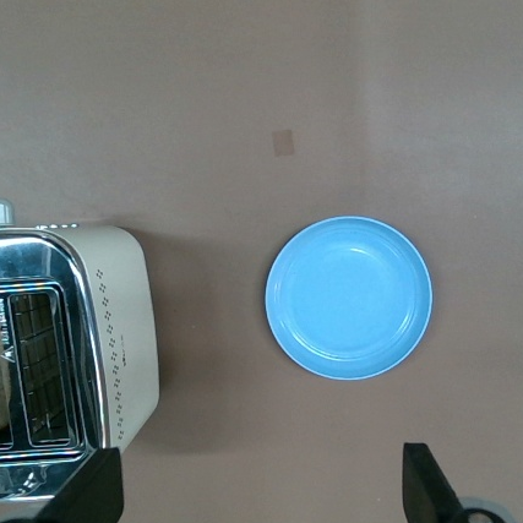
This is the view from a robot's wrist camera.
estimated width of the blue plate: 198 millimetres
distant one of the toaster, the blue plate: the blue plate
